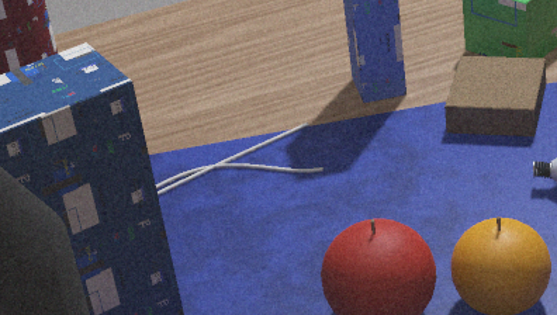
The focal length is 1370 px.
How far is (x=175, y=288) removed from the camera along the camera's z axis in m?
0.908

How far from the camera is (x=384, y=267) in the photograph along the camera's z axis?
0.877 meters

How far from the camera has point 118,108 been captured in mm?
826

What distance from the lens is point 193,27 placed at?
4.324ft

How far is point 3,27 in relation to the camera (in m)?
1.124

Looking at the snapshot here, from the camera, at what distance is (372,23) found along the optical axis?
1.126 metres

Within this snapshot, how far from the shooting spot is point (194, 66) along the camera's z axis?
4.116 feet

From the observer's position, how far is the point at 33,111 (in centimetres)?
80.6

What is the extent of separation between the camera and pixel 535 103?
1.082 m
